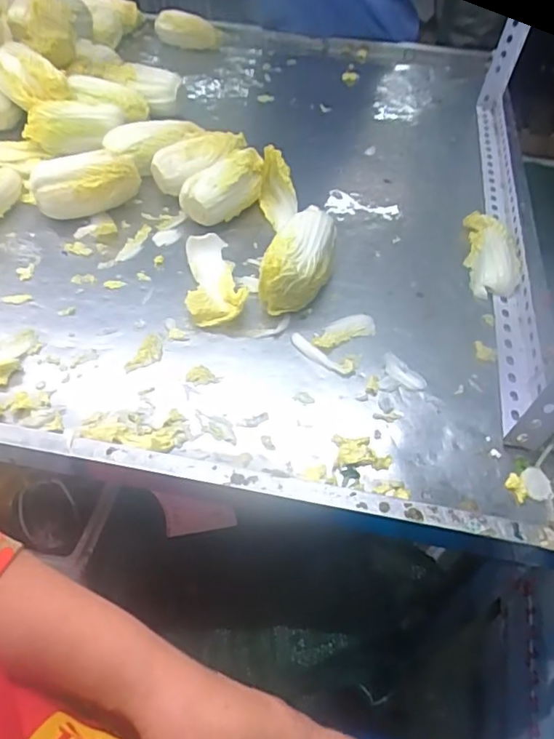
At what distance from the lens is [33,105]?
834 millimetres

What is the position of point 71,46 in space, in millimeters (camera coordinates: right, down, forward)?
(-324, -509, 860)

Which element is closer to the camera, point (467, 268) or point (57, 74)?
point (467, 268)

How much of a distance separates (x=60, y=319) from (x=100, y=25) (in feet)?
2.619

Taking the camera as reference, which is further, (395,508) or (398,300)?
(398,300)

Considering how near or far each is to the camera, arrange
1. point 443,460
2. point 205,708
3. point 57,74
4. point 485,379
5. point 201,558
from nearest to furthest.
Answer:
point 205,708
point 443,460
point 485,379
point 201,558
point 57,74

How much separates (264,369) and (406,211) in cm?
35.9

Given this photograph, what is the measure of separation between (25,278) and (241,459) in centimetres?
36.8

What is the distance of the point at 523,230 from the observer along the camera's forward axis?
0.707 metres

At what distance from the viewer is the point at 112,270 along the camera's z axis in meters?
0.671

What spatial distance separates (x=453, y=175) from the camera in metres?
0.836

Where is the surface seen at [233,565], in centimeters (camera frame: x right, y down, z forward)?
(-5.6, 25.0, 69.7)

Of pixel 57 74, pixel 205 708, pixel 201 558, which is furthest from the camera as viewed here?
pixel 57 74

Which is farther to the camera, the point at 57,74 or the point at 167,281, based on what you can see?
the point at 57,74

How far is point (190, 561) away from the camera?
28.26 inches

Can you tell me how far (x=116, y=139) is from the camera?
31.09 inches

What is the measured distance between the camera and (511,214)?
73.4cm

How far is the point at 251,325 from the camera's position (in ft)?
2.028

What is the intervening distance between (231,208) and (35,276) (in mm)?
258

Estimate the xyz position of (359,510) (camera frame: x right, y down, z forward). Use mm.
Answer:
(68, 117, 452)

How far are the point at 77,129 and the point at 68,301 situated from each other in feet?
1.095

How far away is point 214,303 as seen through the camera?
61.6 centimetres

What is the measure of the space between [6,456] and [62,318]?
185 millimetres
